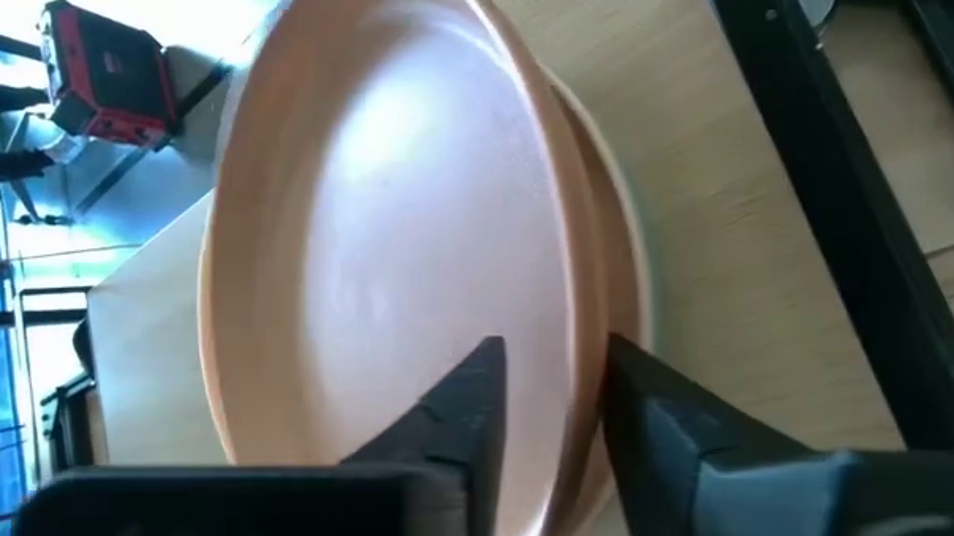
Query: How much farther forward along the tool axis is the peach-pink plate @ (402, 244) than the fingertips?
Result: about 54 mm
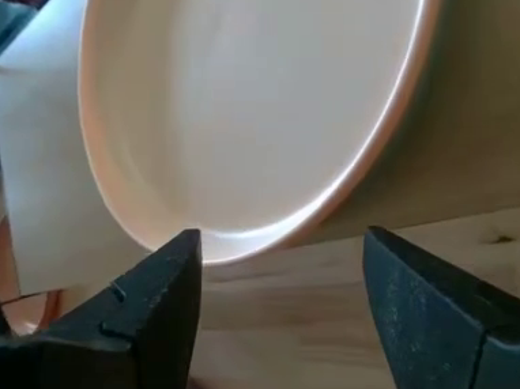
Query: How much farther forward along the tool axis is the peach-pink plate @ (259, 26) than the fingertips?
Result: about 102 mm
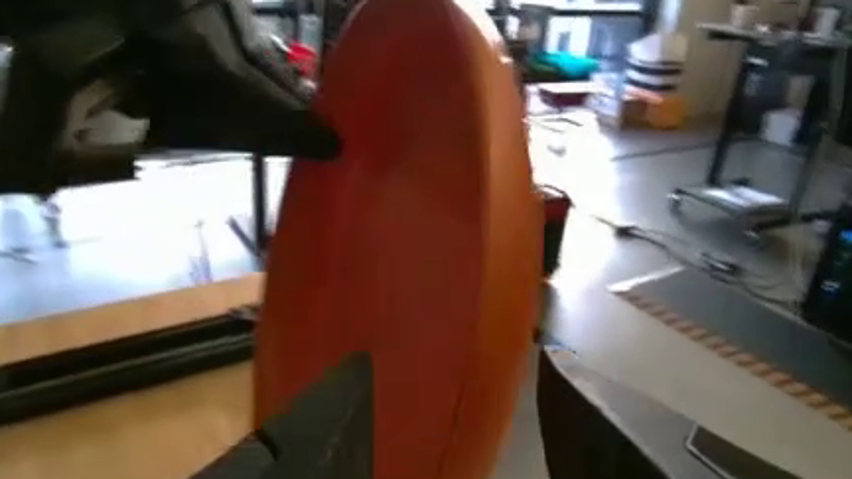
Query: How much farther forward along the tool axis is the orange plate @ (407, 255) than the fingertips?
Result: about 121 mm
